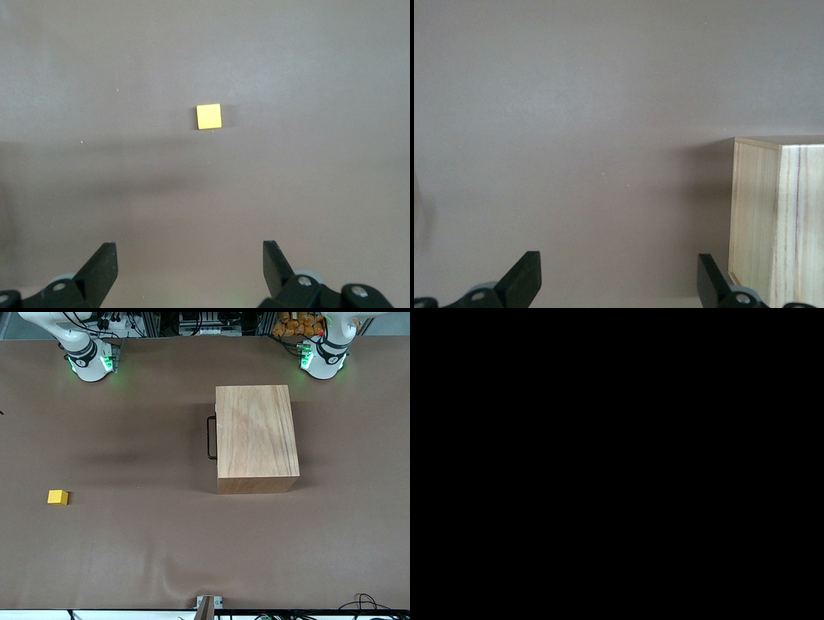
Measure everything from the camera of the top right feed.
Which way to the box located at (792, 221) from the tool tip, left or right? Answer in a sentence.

The box located at (792, 221) is positioned to the gripper's right.

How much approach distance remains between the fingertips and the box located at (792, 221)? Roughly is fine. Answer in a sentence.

Moving straight along its axis, the tool tip reaches the level of the box located at (792, 221) after 26 centimeters.

